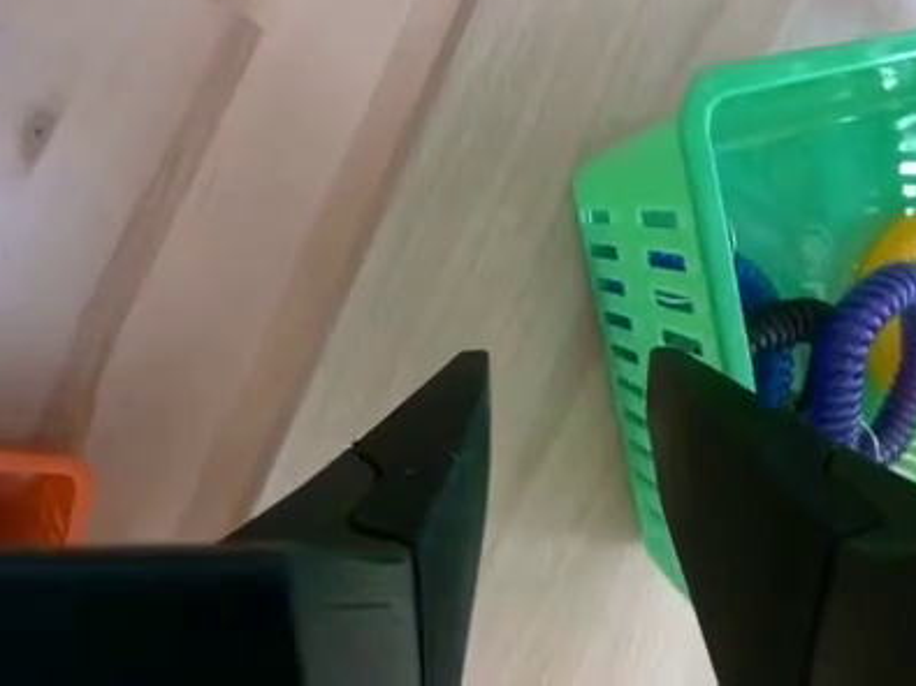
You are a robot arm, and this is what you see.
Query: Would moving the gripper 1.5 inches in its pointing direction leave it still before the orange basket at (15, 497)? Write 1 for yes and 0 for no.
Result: 1
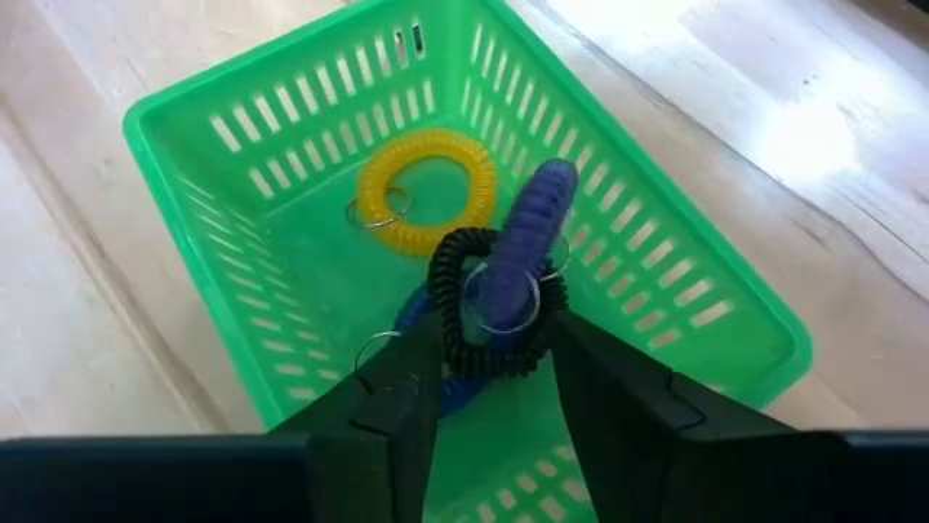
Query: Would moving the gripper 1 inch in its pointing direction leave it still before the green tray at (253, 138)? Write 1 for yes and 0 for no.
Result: 1
